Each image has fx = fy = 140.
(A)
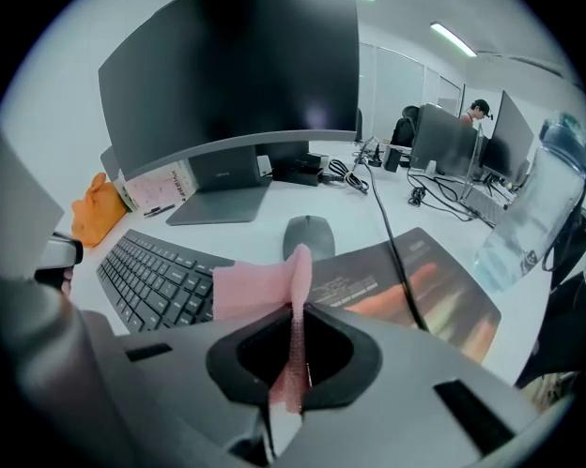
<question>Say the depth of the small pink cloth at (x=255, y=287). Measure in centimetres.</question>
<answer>approx. 12.0 cm</answer>
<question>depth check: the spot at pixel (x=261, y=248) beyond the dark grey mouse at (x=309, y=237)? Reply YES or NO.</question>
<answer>YES</answer>
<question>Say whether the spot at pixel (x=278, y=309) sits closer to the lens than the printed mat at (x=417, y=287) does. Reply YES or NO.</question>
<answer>YES</answer>
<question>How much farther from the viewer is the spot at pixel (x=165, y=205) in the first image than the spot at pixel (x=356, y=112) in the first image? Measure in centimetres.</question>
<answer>approx. 16.6 cm</answer>
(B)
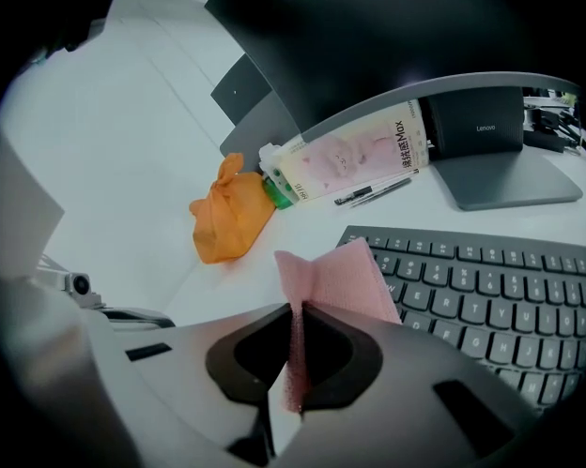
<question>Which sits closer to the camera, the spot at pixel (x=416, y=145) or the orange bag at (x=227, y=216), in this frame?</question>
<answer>the spot at pixel (x=416, y=145)</answer>
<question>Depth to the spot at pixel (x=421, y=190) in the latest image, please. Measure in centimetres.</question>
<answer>approx. 14.6 cm</answer>
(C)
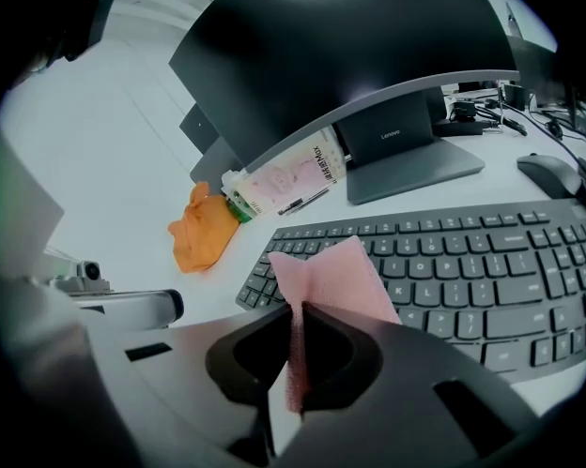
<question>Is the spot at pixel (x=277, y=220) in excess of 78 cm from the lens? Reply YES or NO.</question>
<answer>NO</answer>
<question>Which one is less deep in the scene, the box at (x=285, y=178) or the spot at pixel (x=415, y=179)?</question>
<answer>the spot at pixel (x=415, y=179)</answer>
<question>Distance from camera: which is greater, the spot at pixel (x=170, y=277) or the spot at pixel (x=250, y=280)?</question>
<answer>the spot at pixel (x=170, y=277)</answer>
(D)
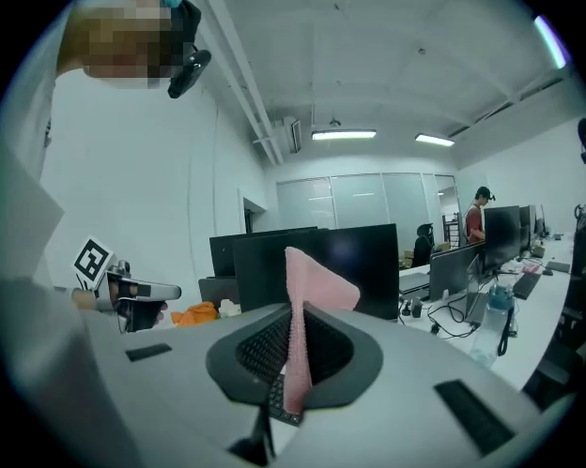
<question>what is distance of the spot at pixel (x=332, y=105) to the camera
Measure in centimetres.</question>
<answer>approx. 211.7 cm</answer>
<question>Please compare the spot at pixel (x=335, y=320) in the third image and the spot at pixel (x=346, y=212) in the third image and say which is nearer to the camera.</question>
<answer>the spot at pixel (x=335, y=320) in the third image</answer>
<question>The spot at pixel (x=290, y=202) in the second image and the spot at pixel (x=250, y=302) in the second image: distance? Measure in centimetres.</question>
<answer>approx. 25.0 cm</answer>
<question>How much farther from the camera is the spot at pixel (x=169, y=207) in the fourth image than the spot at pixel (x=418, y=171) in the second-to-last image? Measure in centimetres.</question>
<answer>59.5 cm</answer>
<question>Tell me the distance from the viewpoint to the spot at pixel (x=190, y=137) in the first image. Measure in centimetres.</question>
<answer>approx. 18.8 cm</answer>
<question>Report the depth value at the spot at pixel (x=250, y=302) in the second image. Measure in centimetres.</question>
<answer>approx. 18.3 cm</answer>
